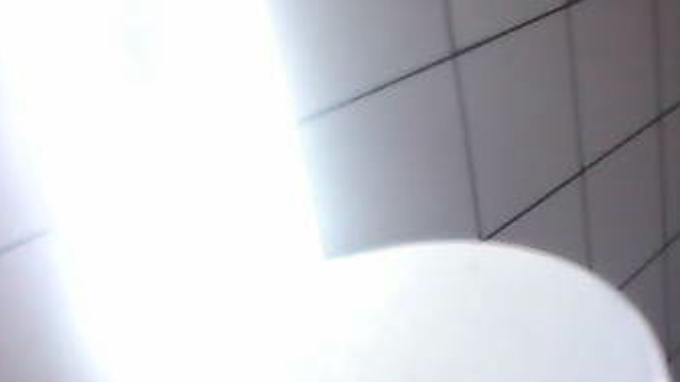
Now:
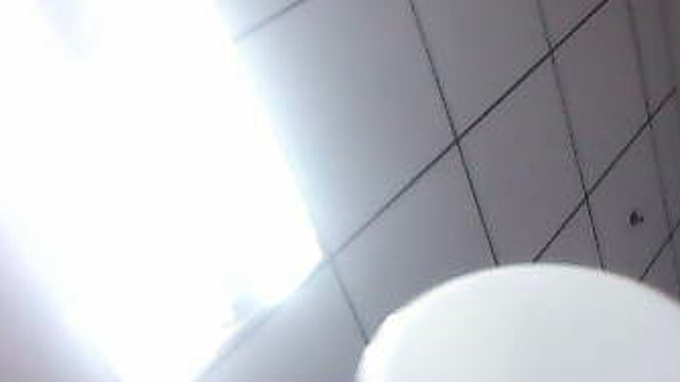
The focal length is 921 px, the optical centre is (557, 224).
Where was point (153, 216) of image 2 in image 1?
[189, 275]
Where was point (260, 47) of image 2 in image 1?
[320, 131]
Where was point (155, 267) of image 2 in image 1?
[180, 323]
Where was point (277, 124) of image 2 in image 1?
[318, 205]
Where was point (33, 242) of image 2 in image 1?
[76, 284]
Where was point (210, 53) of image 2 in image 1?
[272, 133]
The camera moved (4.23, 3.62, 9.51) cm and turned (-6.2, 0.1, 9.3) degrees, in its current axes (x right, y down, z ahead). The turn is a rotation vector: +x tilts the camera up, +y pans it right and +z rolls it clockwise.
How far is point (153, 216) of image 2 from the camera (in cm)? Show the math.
Match in image 1: (189, 275)
Lens distortion: small
Without the rotation = (189, 275) rotated by (6.2, -0.1, -9.3) degrees = (193, 234)
Shift in x = 193 - 153 = 40 px
Pixels from centre = 193 - 557 = -364 px
Depth = (focal length * move right - pixels from centre * move ahead) / shift = (921 * 4.23 - (-364) * 9.51) / 40 = (3895.83 - (-3461.64)) / 40 = 7357.47 / 40 = 183.9 cm
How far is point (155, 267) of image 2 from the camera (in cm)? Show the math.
Match in image 1: (180, 323)
Lens distortion: small
Without the rotation = (180, 323) rotated by (6.2, -0.1, -9.3) degrees = (194, 283)
Shift in x = 194 - 155 = 39 px
Pixels from centre = 194 - 557 = -363 px
Depth = (focal length * move right - pixels from centre * move ahead) / shift = (921 * 4.23 - (-363) * 9.51) / 39 = (3895.83 - (-3452.13)) / 39 = 7347.96 / 39 = 188.4 cm
